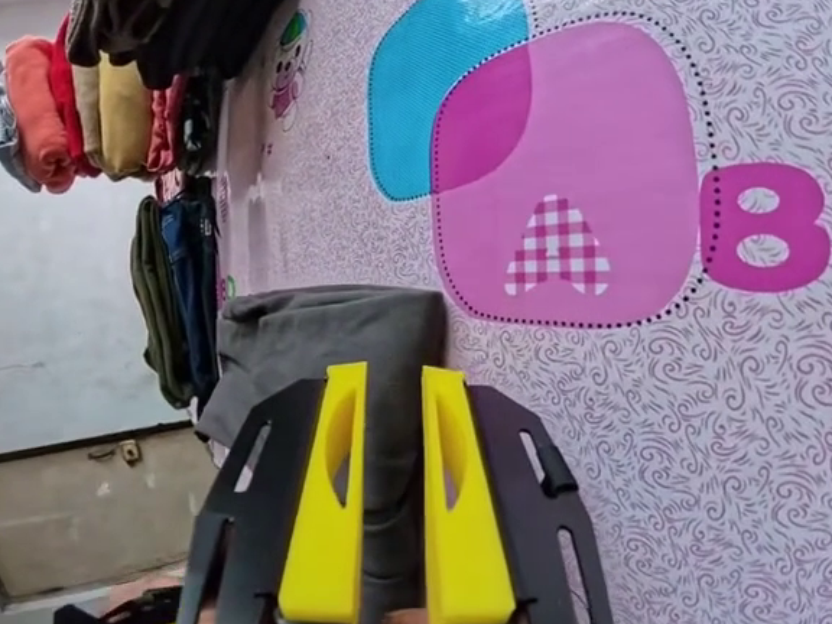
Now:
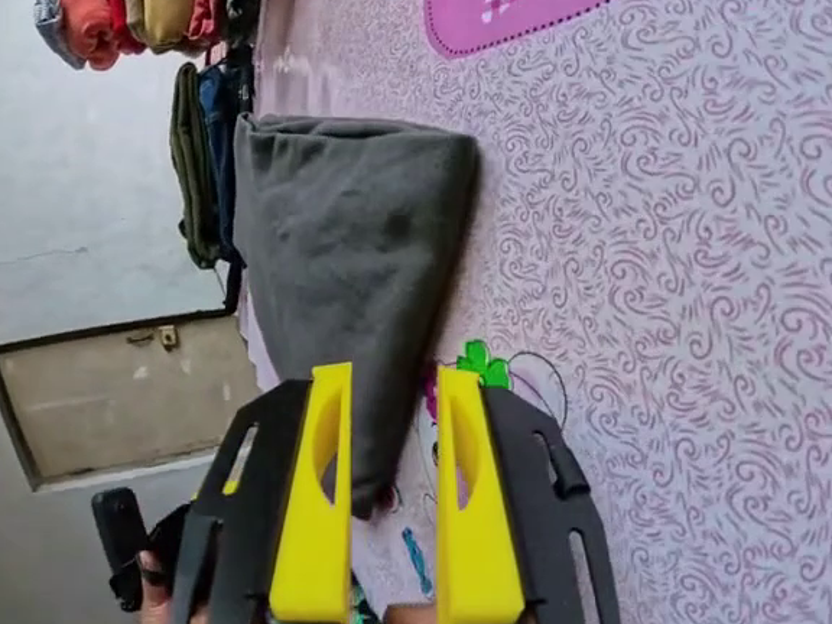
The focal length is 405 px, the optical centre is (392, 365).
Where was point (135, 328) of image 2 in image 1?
[96, 444]
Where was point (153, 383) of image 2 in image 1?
[117, 499]
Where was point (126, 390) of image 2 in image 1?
[90, 507]
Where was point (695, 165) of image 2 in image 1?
[695, 485]
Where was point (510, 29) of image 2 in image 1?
[534, 311]
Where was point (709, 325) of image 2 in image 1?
[695, 588]
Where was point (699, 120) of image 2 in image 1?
[703, 453]
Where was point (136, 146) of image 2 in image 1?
[90, 258]
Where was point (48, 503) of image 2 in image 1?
[17, 621]
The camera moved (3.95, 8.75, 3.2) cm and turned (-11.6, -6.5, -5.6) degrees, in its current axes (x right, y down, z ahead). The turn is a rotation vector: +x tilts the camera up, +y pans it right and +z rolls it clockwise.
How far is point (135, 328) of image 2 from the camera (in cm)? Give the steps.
Match in image 1: (96, 444)
Lens distortion: too large to triangulate
Estimated depth ≈ 199.2 cm
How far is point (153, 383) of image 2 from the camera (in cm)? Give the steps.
Match in image 1: (117, 499)
Lens distortion: too large to triangulate
Estimated depth ≈ 215.5 cm
